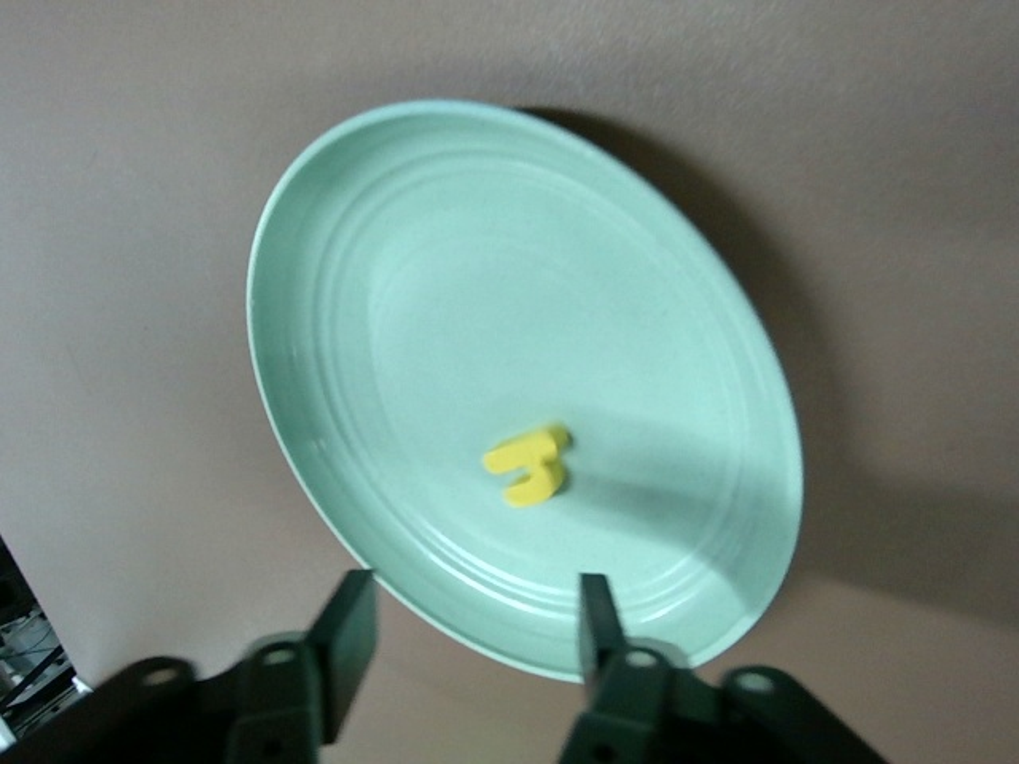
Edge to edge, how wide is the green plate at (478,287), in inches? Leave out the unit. 7.4
